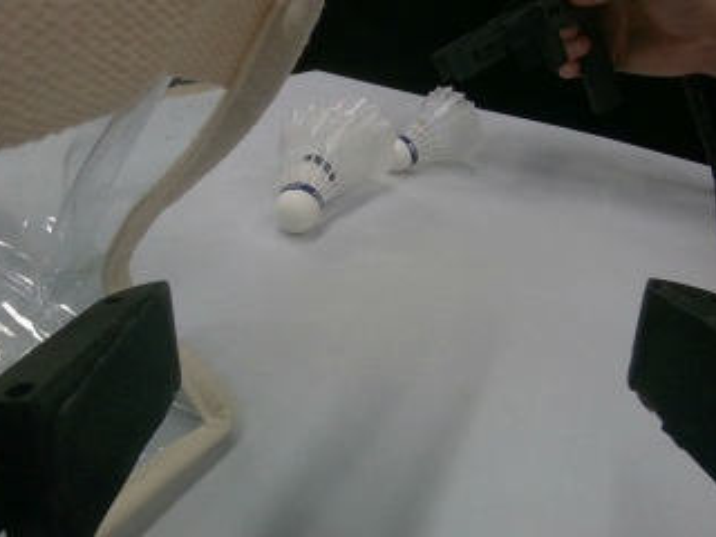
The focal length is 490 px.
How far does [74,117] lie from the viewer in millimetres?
73

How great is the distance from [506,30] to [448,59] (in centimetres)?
4.7

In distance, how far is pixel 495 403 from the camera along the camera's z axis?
7.55 inches

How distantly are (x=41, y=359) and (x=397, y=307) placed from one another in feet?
0.604

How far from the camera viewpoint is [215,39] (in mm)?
91

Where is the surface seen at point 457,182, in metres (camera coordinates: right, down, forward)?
(0.078, -0.068, 0.383)

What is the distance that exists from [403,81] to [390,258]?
0.451 m

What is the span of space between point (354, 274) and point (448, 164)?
7.82 inches

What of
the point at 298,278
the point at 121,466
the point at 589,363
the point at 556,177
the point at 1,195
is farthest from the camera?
the point at 556,177

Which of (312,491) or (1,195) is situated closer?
(312,491)

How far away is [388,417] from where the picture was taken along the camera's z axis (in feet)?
0.587

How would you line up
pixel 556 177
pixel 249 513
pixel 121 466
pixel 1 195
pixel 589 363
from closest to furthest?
pixel 121 466, pixel 249 513, pixel 589 363, pixel 1 195, pixel 556 177

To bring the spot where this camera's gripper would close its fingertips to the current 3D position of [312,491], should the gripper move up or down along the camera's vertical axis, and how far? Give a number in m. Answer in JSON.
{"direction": "down", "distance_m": 0.062}

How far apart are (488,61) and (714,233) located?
21.2cm

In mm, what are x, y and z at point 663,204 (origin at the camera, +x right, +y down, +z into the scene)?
(253, -53, 402)

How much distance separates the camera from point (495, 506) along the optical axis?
0.154m

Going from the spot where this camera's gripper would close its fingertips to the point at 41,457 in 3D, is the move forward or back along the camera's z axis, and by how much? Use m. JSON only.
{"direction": "back", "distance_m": 0.058}

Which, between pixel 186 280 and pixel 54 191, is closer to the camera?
pixel 186 280

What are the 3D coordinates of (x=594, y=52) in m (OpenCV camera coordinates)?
(0.174, -0.159, 0.357)

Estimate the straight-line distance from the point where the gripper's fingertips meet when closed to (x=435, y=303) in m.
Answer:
0.134

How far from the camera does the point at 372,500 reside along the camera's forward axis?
0.493 ft

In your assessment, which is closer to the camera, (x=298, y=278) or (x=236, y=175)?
(x=298, y=278)

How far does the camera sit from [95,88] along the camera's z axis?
74 millimetres

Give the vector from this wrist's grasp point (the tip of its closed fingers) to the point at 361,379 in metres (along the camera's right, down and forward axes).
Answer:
(-0.007, 0.037, 0.080)

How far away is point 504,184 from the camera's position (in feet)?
1.293

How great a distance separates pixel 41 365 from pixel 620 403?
20.9cm

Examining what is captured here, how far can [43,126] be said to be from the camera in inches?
2.71
